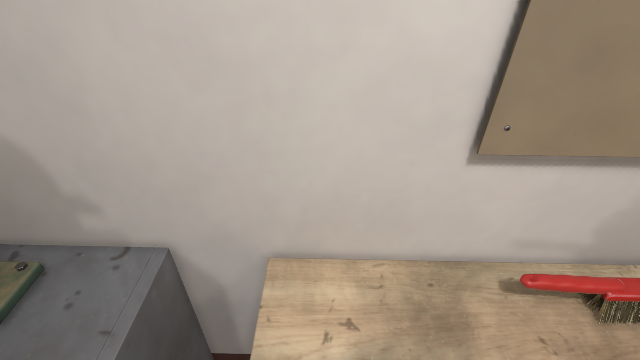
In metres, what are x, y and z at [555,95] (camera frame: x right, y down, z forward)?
(0.272, -0.098, 0.389)

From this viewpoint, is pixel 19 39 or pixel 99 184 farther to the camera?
pixel 99 184

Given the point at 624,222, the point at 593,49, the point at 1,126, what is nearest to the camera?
the point at 593,49

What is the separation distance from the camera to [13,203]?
54.6 cm

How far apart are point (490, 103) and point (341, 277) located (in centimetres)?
35.1

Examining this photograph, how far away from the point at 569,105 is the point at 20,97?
67.9 centimetres

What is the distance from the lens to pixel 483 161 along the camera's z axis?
476 mm

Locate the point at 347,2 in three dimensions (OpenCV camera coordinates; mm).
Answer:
(29, -188, 357)

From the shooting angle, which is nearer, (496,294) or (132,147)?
(132,147)

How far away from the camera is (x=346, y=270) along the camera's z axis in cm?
58.6

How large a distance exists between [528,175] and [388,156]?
20.9cm

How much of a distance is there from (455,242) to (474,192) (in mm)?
112

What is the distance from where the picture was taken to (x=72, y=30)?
38.0cm

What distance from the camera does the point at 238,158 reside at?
0.482 metres

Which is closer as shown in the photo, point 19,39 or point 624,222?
point 19,39

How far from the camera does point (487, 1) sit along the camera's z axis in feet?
1.159

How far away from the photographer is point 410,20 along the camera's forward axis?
36.6 centimetres

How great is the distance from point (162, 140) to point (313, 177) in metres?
0.217

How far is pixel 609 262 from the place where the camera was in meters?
0.602

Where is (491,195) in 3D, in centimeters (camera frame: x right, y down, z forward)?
(26.2, 2.4, 51.4)

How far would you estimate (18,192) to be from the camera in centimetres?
53.1

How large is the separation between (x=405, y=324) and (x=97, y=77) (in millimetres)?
538

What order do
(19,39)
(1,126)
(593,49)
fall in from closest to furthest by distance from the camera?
1. (593,49)
2. (19,39)
3. (1,126)
